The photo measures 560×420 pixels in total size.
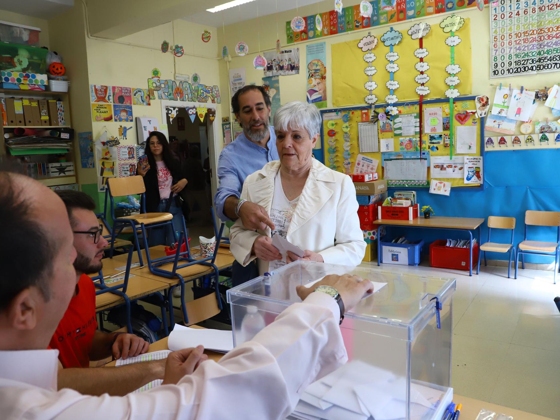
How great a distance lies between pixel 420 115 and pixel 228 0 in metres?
2.70

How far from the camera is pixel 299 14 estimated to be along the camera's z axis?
242 inches

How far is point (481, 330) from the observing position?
351cm

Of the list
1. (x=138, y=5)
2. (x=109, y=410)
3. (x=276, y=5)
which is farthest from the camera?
(x=276, y=5)

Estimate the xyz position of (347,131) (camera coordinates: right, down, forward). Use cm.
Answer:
(93, -108, 603)

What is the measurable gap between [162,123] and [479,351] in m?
4.86

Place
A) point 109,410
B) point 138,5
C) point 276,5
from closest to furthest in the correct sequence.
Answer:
point 109,410, point 138,5, point 276,5

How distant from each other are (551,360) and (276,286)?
267 centimetres

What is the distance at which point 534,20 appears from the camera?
15.7 feet

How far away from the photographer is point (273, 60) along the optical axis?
648 centimetres

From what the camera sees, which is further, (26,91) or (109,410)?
(26,91)

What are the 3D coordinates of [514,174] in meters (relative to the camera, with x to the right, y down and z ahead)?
(2.71, -0.41, 5.08)

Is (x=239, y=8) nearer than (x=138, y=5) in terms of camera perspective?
No

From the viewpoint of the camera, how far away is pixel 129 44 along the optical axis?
5.73m

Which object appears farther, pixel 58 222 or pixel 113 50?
pixel 113 50

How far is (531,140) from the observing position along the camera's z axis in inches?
194

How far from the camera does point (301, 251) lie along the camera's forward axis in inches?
60.0

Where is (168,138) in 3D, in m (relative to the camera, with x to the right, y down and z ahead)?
(-1.79, -1.15, 6.93)

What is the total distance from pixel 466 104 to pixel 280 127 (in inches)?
161

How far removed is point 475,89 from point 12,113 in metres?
5.41

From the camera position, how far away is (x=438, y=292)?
1.07 m

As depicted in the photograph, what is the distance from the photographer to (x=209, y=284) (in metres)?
3.79

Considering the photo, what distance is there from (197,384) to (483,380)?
2.66 meters
